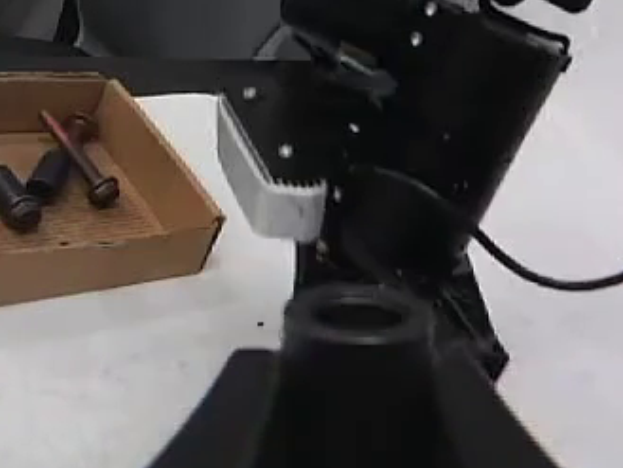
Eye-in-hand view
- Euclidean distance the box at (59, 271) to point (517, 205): 40.8 centimetres
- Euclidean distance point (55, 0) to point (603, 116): 123.3 centimetres
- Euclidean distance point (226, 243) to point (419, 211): 25.1 centimetres
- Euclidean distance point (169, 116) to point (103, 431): 30.6 centimetres
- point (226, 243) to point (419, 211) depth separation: 23.3 centimetres
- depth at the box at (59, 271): 48.1 centimetres
